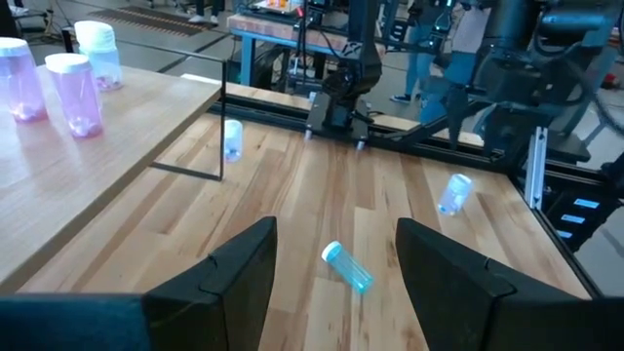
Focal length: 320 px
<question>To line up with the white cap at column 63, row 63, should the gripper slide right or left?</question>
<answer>Left.</answer>
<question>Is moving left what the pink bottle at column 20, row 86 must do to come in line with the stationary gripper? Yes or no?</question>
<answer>No.</answer>
